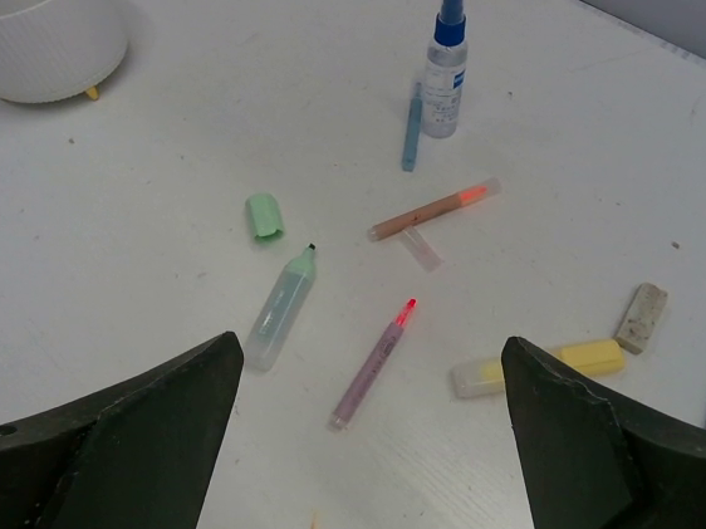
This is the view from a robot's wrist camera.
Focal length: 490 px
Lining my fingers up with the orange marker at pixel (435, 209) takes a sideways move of 4.1 cm to the right.
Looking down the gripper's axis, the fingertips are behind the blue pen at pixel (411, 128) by 31.2 cm.
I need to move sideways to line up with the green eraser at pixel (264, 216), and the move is 9.4 cm to the left.
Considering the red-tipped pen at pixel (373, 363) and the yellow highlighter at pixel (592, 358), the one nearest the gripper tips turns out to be the red-tipped pen.
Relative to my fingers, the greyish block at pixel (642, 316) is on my right.
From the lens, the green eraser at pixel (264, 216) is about 38.5 cm away.
